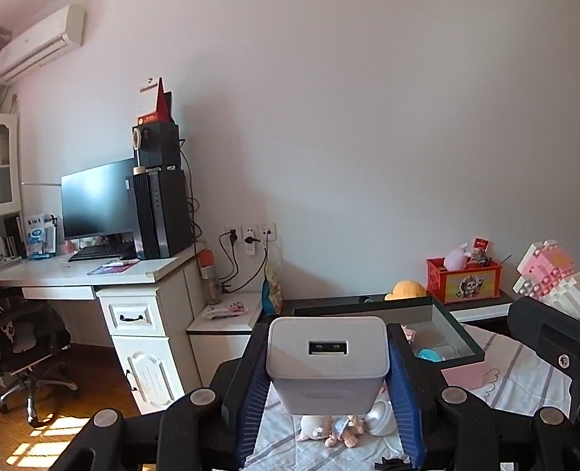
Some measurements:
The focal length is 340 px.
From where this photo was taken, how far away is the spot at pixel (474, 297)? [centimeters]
~135.7 centimeters
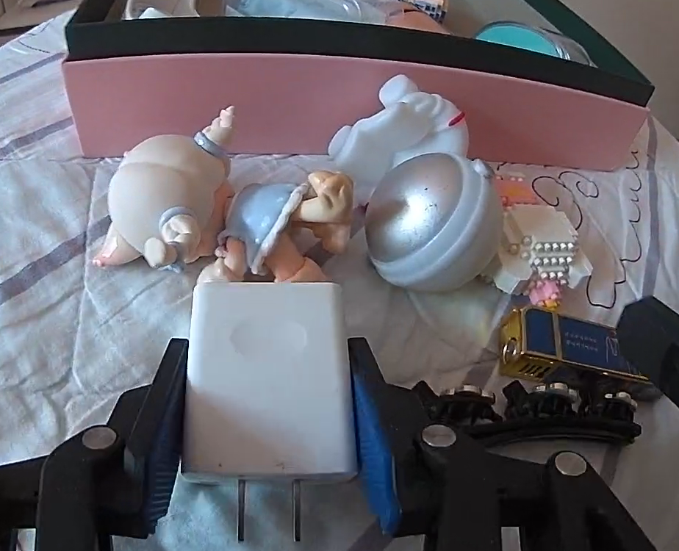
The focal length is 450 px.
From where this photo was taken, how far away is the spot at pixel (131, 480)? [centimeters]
~6.7 centimeters
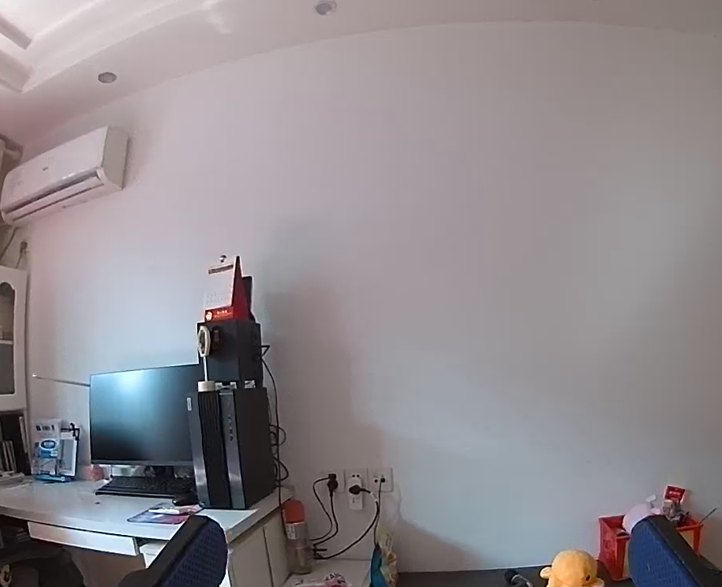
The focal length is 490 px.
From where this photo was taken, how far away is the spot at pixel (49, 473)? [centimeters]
~182.3 centimeters
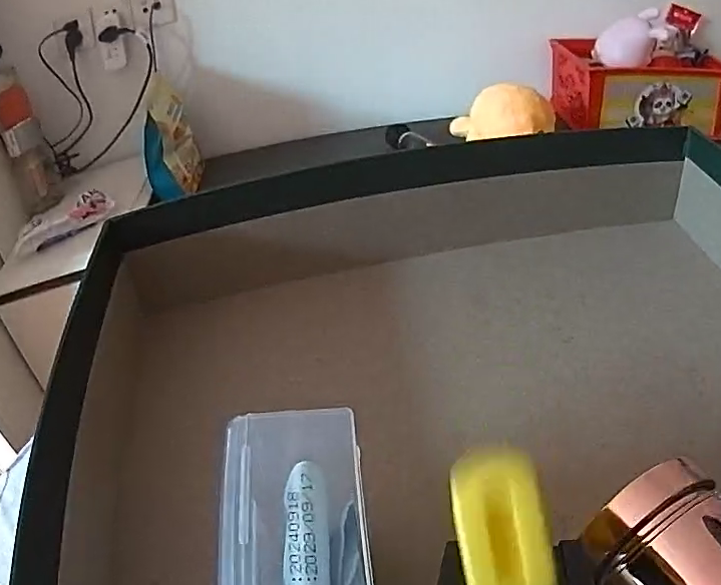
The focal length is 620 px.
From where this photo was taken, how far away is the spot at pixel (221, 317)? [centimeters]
~27.9 centimeters
